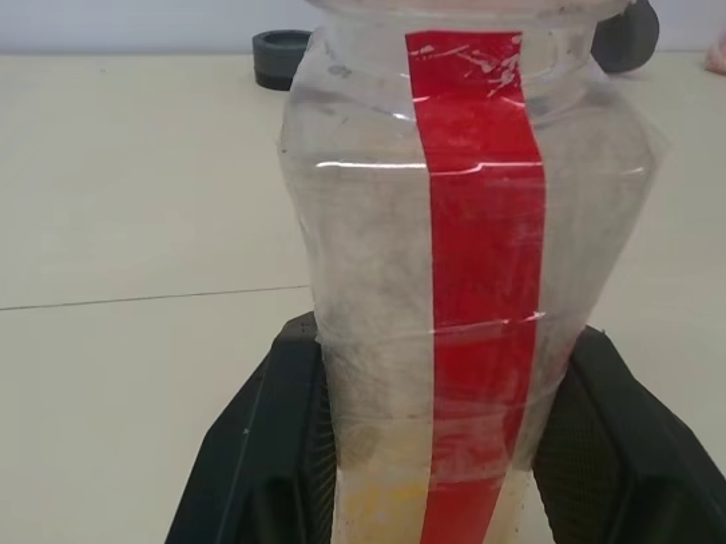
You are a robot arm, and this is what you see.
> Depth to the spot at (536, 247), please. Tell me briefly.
About 59 mm.
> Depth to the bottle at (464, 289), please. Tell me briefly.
About 61 mm.
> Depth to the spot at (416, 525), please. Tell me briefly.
About 80 mm.
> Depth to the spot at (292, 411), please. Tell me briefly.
About 63 mm.
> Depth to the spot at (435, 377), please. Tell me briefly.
About 66 mm.
